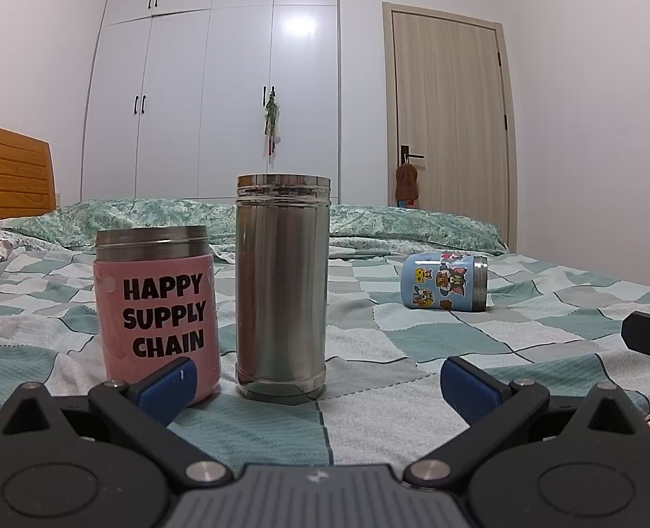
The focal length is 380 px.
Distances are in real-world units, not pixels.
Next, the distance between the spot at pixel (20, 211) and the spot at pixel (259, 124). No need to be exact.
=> 1.4 metres
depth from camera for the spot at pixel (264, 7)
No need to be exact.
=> 2.1 metres
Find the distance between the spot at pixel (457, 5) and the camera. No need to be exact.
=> 2.2 metres
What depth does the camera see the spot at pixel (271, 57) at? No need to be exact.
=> 2.1 metres
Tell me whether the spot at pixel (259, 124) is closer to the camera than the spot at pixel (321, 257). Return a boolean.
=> false
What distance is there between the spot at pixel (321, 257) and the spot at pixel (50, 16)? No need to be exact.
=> 2.4 metres
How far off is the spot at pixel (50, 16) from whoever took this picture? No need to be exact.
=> 1.4 metres
